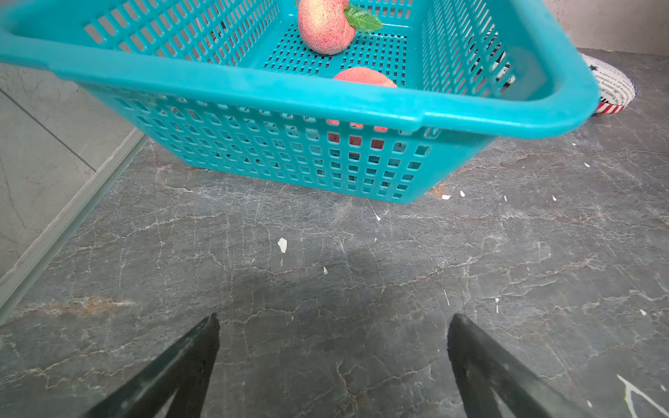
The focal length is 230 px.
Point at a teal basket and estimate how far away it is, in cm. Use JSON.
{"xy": [207, 70], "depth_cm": 8.4}
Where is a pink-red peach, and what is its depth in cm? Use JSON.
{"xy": [326, 31], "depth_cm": 25.7}
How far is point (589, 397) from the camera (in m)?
0.12
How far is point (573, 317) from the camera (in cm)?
14.0
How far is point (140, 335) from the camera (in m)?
0.13
